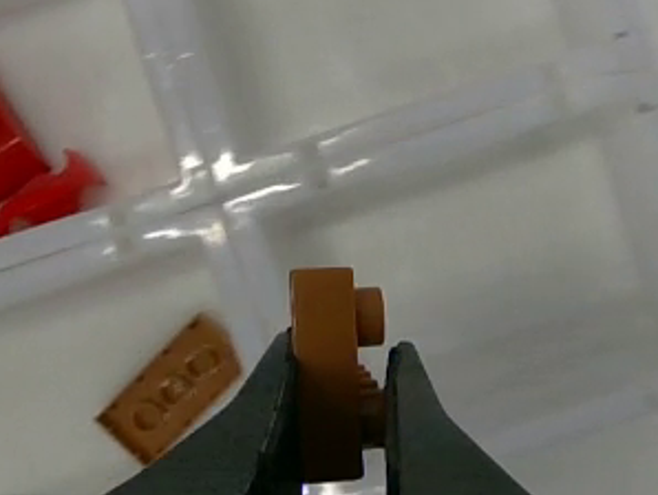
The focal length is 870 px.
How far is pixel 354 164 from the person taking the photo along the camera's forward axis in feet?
0.992

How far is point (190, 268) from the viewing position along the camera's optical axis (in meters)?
0.381

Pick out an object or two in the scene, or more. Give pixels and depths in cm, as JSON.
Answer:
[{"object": "orange plate", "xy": [175, 387], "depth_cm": 37.1}, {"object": "orange brick", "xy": [330, 343], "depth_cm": 13.4}]

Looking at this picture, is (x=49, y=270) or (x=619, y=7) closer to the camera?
(x=49, y=270)

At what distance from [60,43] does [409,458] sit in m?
0.334

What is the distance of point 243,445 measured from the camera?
9.7 centimetres

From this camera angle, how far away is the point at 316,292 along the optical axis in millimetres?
135

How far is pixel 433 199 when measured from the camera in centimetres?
37.7

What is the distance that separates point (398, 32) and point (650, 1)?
11.3cm

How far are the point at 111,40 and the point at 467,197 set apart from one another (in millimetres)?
169

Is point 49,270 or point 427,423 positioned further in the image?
point 49,270

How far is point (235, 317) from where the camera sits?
303 mm

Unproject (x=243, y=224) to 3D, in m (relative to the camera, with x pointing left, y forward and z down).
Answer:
(0.029, 0.303, -0.008)

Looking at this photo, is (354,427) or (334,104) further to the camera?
(334,104)

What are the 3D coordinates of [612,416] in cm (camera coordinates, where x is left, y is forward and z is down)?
(-10.1, 30.1, 6.0)

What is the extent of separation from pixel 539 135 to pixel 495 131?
8.0 centimetres

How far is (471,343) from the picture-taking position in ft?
1.240

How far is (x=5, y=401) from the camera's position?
1.263 feet
